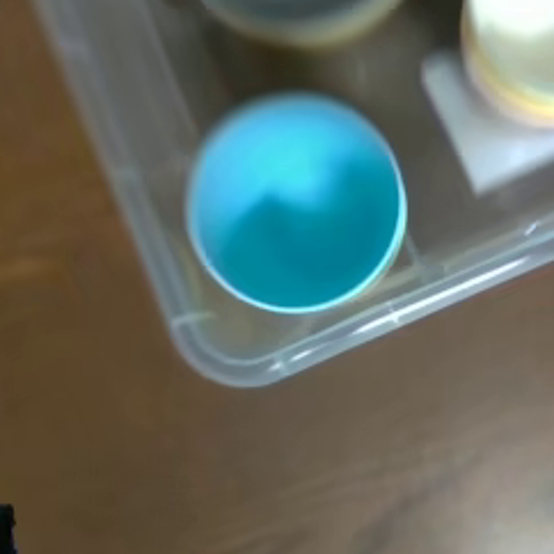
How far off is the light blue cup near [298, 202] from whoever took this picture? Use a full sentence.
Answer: The light blue cup near [298, 202] is at a depth of 311 millimeters.
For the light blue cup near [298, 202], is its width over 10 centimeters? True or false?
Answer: false
